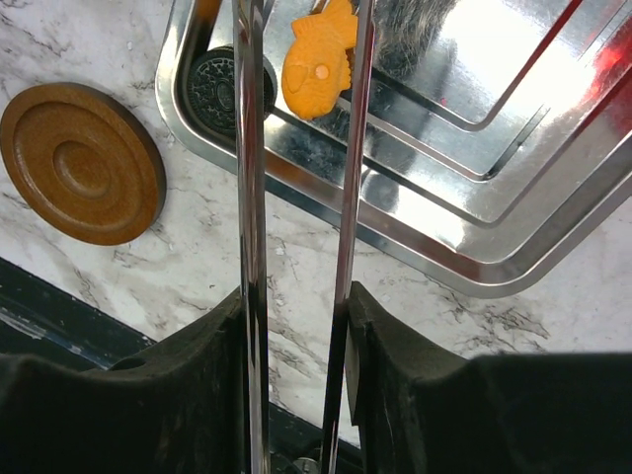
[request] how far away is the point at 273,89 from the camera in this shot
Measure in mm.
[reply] Maybe 216 millimetres.
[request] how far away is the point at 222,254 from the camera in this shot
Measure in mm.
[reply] Maybe 282 millimetres.
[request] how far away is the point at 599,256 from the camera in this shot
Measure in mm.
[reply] Maybe 238 millimetres.
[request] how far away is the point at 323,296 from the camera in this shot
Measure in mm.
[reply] Maybe 288 millimetres.
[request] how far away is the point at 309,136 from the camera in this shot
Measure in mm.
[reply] Maybe 229 millimetres.
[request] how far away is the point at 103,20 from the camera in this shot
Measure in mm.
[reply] Maybe 213 millimetres.
